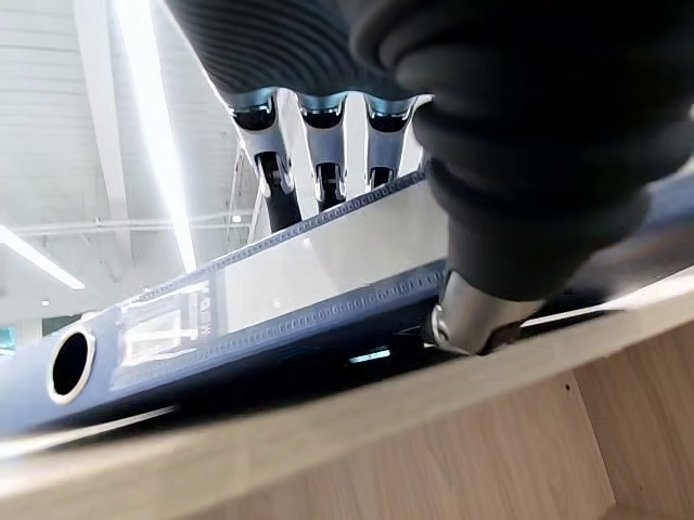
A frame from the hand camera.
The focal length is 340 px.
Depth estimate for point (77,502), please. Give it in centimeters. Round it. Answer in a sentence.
The range from the camera to point (77,502) is 7 centimeters.
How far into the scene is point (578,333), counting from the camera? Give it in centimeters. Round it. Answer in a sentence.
The range from the camera to point (578,333) is 14 centimeters.
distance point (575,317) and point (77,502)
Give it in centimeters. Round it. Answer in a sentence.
The actual distance between point (575,317) and point (77,502) is close to 18 centimeters.
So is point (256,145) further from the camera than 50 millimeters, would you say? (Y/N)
Y
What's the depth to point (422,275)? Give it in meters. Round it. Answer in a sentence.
The estimated depth of point (422,275) from the camera is 0.10 meters.
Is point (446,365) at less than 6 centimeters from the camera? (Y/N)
N
